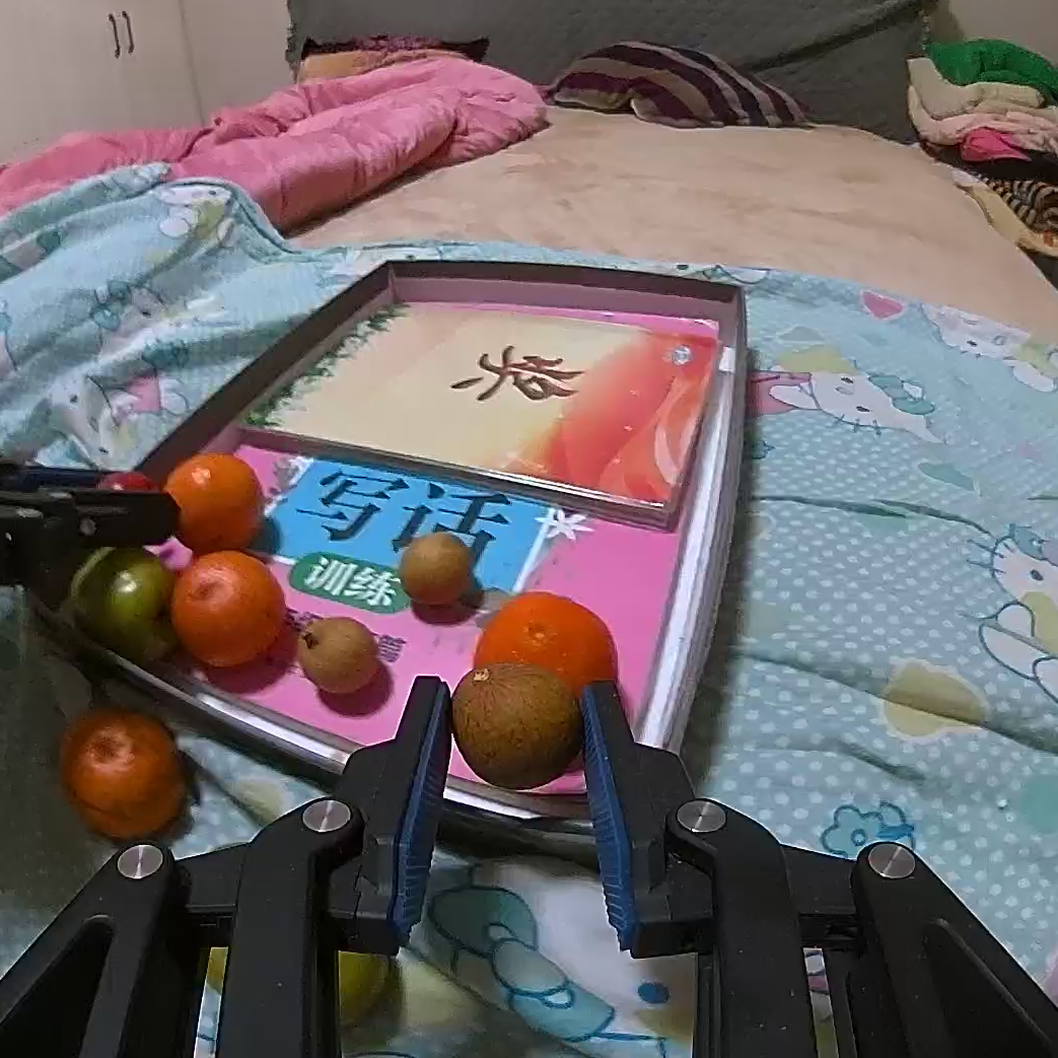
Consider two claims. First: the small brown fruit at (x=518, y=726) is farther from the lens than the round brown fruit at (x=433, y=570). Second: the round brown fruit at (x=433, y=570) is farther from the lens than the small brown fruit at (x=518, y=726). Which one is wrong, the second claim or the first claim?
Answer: The first claim.
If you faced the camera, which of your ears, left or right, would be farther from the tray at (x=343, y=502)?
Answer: Left.
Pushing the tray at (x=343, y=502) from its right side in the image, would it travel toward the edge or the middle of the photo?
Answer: The edge.
